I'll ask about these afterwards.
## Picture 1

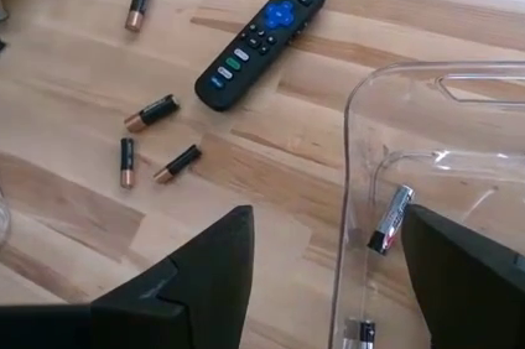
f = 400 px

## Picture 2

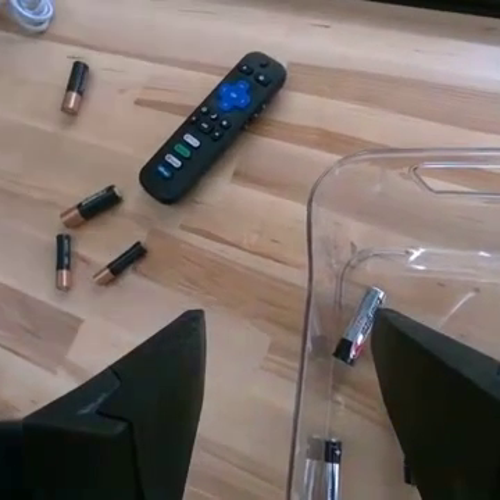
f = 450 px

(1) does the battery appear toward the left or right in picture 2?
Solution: Right.
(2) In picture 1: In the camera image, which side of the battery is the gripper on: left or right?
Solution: Left.
